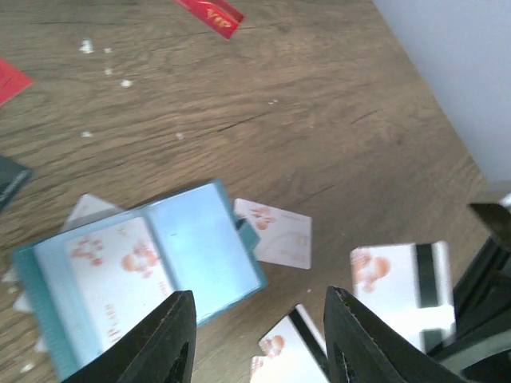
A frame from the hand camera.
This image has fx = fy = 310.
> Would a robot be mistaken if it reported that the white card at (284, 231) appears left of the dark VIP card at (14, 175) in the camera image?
yes
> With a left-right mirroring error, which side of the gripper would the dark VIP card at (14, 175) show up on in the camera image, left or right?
right
